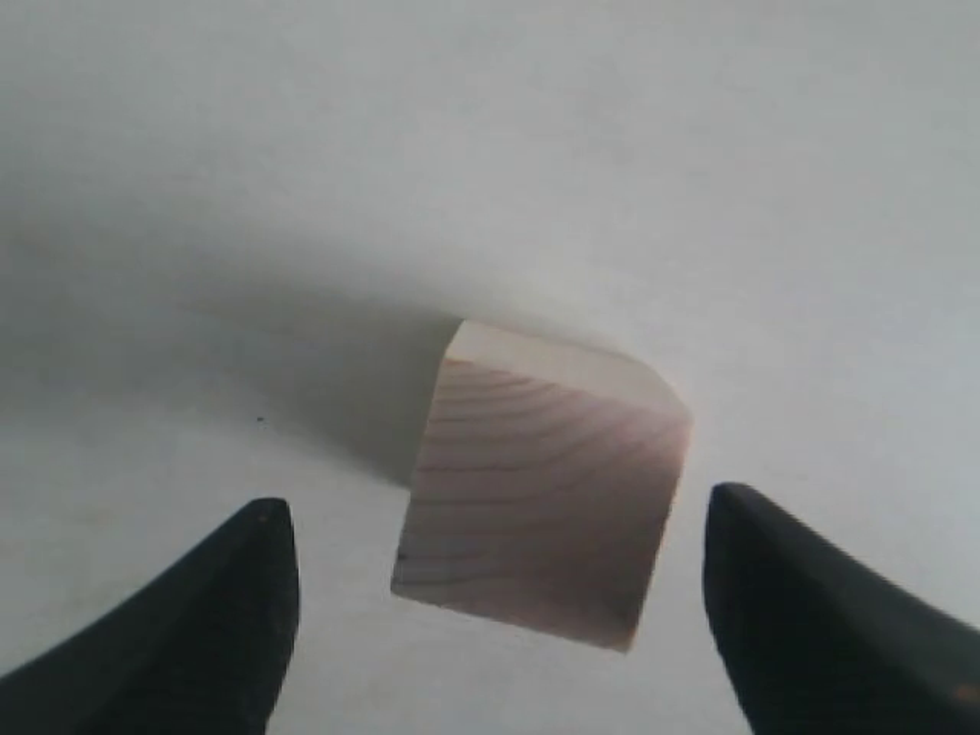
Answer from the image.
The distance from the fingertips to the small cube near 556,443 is 2.2cm.
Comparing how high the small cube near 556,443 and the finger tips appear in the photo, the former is higher.
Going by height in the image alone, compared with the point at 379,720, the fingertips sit higher.
